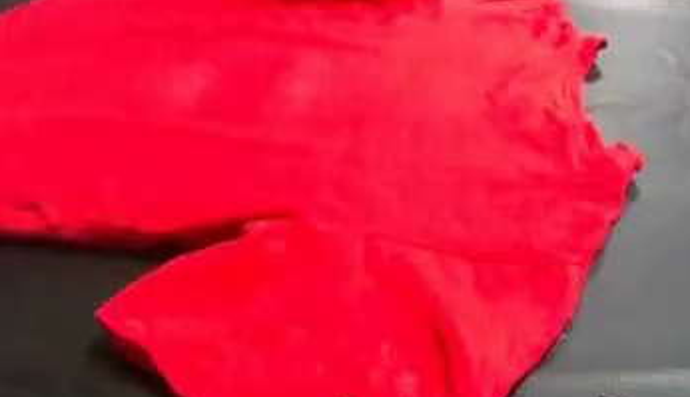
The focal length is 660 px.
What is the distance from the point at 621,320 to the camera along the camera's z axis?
25.6 cm

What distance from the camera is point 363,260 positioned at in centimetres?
28.4

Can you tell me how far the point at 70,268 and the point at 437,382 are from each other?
0.174m

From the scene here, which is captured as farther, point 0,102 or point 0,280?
point 0,102

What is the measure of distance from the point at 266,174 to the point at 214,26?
0.232 meters

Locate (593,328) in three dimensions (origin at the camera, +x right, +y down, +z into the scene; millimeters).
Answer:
(101, 53, 254)

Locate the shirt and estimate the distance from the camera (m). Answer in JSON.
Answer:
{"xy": [344, 182], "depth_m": 0.353}

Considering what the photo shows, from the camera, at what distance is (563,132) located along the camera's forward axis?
37.3 centimetres

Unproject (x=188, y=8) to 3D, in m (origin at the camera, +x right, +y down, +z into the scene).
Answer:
(-0.126, -0.155, 0.588)

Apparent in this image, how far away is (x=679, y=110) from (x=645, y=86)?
1.55 inches

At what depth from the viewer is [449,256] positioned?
0.292 metres

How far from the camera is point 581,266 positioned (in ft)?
0.921

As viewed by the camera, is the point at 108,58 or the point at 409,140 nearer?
the point at 409,140

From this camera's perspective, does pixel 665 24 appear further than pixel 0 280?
Yes

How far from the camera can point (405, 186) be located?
346 mm

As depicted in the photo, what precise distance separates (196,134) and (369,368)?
21.0 centimetres

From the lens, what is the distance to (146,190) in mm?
355

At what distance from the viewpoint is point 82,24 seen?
566mm
